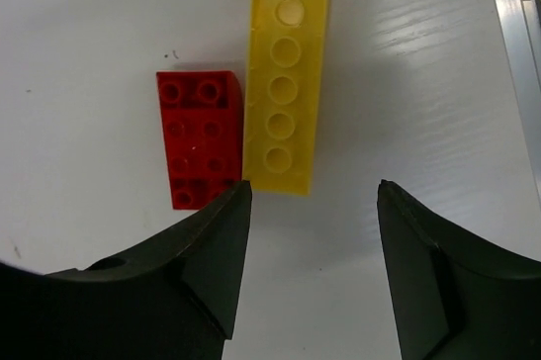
Query: Zoomed in at the top of this image and scrolling down, which of the yellow lego at 290,1 or the red lego at 200,101 comes into view first?
Options: the yellow lego | the red lego
Result: the yellow lego
Query: In a NumPy image array indexed as img[row, col] with row 0 at the top, is the row index of the yellow lego at 290,1 larger than that of the red lego at 200,101?
Options: yes | no
Result: no
Query: Counting objects from the left edge of the photo, would the yellow lego at 290,1 be counted before the red lego at 200,101?
Options: no | yes
Result: no
Query: Scanning the gripper right-to-left across the camera view, does it line up with the red lego at 200,101 after or before crossing where it is now?
Options: after | before
Result: after
